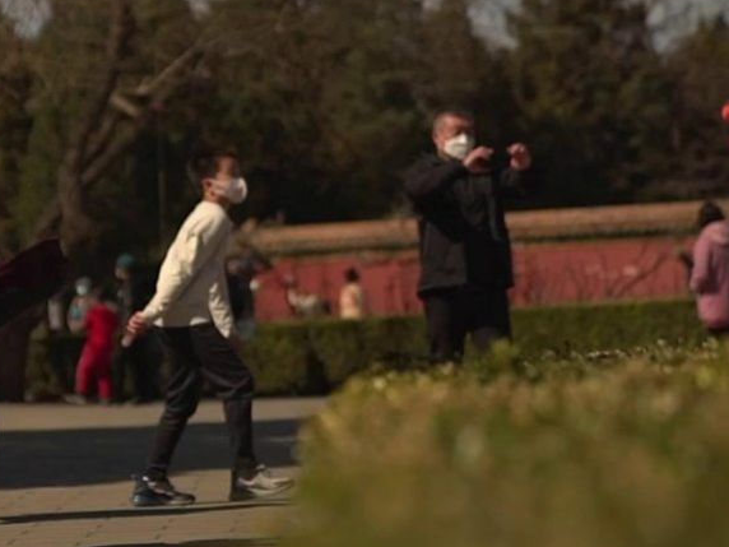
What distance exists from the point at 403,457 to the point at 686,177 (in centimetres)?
7647

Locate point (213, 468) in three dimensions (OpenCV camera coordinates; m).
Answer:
(-0.89, 1.15, 15.05)

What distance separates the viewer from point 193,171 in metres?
12.5

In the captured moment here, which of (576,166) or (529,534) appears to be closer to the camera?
(529,534)

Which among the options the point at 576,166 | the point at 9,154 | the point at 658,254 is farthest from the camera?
the point at 576,166

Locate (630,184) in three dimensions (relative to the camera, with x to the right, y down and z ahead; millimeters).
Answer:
(8221, -2762, 79500)

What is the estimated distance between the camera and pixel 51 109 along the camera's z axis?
6333 cm

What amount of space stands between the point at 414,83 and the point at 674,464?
6761cm

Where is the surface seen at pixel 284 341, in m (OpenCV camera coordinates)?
(-0.96, 0.82, 30.98)

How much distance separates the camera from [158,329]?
40.0 ft

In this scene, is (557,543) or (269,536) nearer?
(557,543)

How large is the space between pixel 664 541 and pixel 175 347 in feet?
30.7

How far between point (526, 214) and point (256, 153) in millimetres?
15249

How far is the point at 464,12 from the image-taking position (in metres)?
28.6

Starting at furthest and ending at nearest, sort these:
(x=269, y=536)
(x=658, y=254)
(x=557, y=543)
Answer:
(x=658, y=254), (x=269, y=536), (x=557, y=543)

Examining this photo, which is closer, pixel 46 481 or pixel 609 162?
pixel 46 481

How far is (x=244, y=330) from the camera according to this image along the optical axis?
82.1 feet

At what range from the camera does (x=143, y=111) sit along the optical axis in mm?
29487

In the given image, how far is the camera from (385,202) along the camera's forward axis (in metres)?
73.2

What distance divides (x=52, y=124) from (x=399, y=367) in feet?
196

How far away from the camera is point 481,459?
3.71 meters

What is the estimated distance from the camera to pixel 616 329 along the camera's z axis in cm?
3268

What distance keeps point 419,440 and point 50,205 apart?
26493 millimetres
